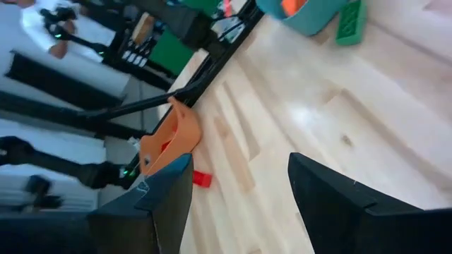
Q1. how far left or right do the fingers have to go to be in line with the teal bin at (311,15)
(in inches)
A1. right 5.1

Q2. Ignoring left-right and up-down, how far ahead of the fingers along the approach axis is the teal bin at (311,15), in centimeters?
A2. 31.2

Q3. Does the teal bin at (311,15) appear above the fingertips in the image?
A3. yes

